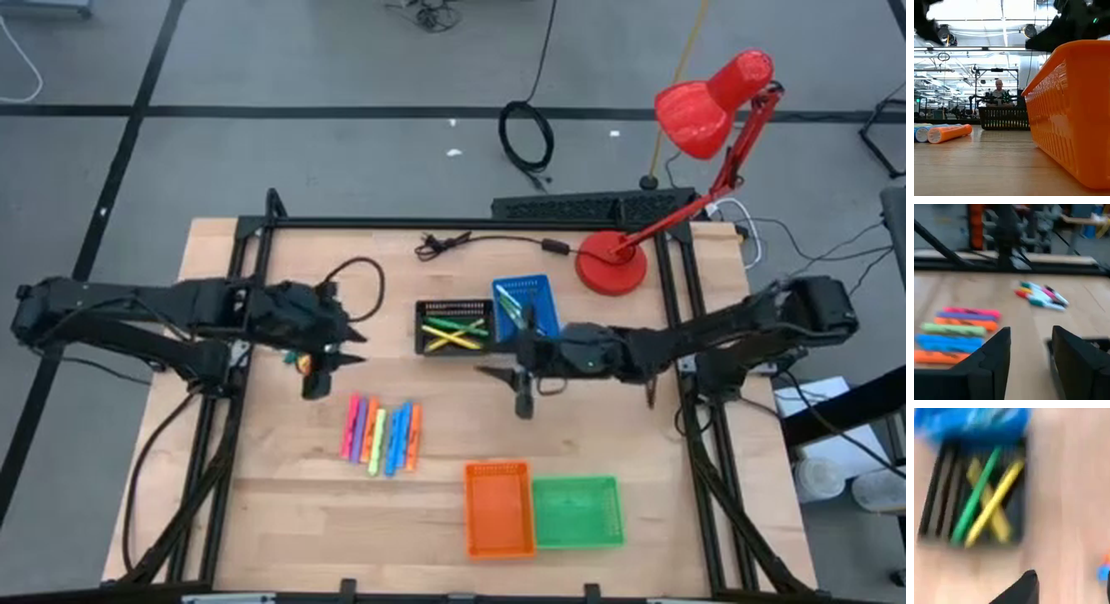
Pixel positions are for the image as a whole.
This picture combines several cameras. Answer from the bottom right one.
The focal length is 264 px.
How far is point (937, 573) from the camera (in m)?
0.313
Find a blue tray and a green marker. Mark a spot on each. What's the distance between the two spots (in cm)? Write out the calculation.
Blue tray: pixel (973, 410), depth: about 36.1 cm
Green marker: pixel (974, 496), depth: about 33.4 cm
Difference across the image: about 12.3 cm
Depth difference = 36.1 - 33.4 = 2.7 cm
Distance = sqrt(difference across the image^2 + depth difference^2) = sqrt(12.3^2 + 2.7^2) = 12.6 cm
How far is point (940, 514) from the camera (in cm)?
30.8
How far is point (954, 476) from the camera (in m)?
0.343
